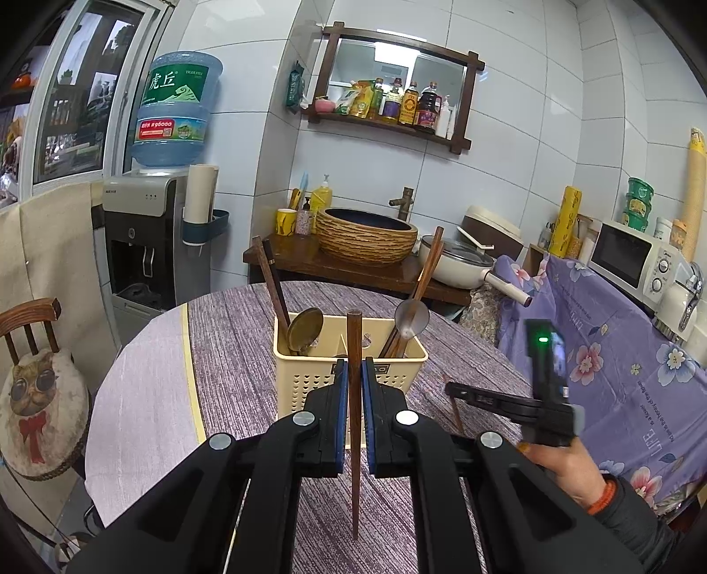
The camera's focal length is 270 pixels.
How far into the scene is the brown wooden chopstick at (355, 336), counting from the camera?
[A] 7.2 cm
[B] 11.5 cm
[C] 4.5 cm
B
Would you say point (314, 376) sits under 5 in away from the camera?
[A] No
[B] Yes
A
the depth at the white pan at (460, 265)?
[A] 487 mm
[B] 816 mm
B
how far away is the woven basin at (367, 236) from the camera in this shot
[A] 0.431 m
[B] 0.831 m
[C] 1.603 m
B
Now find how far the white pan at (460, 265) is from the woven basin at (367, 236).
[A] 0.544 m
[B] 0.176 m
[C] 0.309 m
C
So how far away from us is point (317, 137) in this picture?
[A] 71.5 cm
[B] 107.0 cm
B
